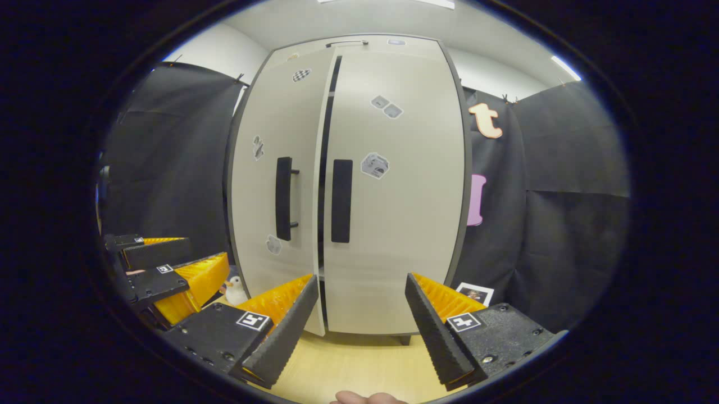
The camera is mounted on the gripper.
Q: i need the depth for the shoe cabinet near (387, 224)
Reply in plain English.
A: The camera sees the shoe cabinet near (387, 224) at a depth of 28.4cm.
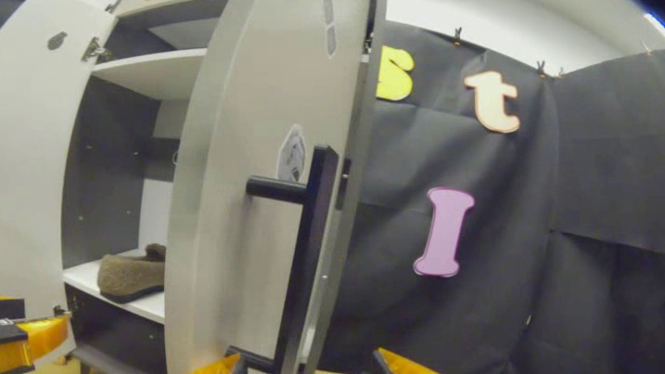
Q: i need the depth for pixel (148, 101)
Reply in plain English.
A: The camera sees pixel (148, 101) at a depth of 61.3cm.
